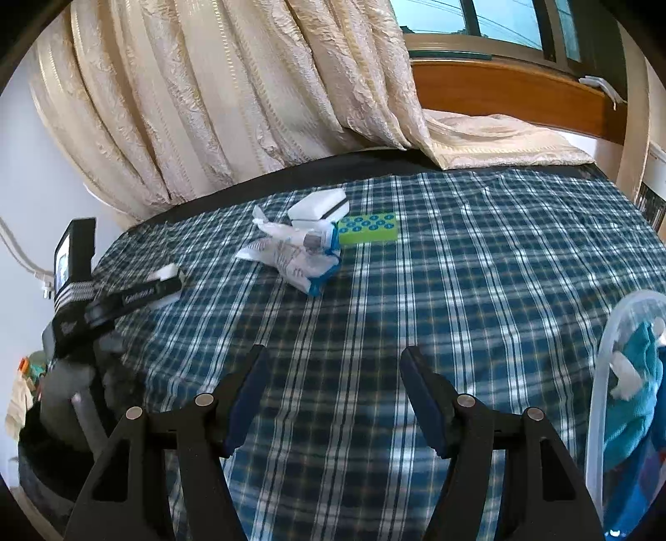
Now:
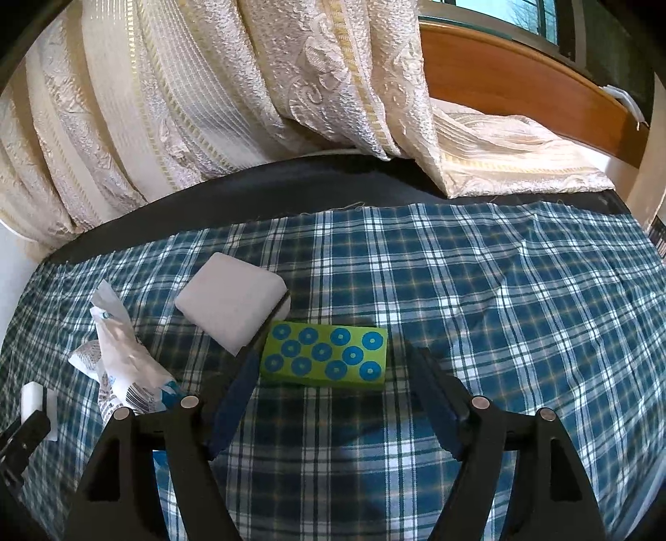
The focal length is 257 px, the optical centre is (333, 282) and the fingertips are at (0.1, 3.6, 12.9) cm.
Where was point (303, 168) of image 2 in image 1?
[355, 158]
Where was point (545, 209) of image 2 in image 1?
[512, 173]
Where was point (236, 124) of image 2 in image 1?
[313, 129]
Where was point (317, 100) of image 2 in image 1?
[361, 117]
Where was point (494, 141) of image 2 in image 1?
[469, 132]
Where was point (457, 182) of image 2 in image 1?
[448, 160]
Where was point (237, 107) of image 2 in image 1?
[315, 120]
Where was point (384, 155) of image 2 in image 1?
[402, 146]
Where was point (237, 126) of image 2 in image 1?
[313, 131]
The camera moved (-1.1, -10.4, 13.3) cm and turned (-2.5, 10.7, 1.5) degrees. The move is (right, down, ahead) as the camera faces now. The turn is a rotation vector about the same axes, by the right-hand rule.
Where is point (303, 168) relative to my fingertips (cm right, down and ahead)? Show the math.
Same point in image 1: (355, 158)
Lens distortion: too large to triangulate
Depth by eye ≈ 25.0 cm
Right of the camera ≈ -3.2 cm
Down from the camera ≈ -12.0 cm
Offset = (right, down, depth) - fingertips = (-3.2, -12.0, 25.0) - (0.1, 3.6, 12.9) = (-3.3, -15.6, 12.1) cm
Is that point where the fingertips would close? no
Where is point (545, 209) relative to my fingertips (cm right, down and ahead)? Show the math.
Same point in image 1: (512, 173)
Lens distortion: large, but it mostly cancels out here
With the camera's turn undone = (512, 173) rotated by (2.5, -10.7, -1.5) degrees = (448, 168)
Shift in x = 448 - 545 = -97 px
Pixels from centre = 448 - 333 = 115 px
Depth = (focal length × move right - pixels from centre × move ahead) / shift = (257 × (-1.1) - 115 × 13.3) / (-97) = (-282.7 - 1529.5) / (-97) = -1812.2 / (-97) = 18.7 cm
Right of the camera ≈ 21.5 cm
Down from the camera ≈ -7.4 cm
Offset = (right, down, depth) - fingertips = (21.5, -7.4, 18.7) - (0.1, 3.6, 12.9) = (21.4, -11.0, 5.8) cm
Is that point where the fingertips would close? no
